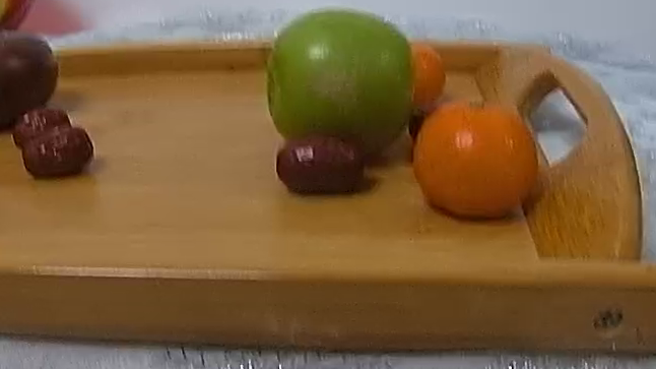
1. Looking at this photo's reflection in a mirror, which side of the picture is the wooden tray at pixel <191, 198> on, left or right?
right
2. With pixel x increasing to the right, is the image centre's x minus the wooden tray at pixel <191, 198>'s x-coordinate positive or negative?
positive
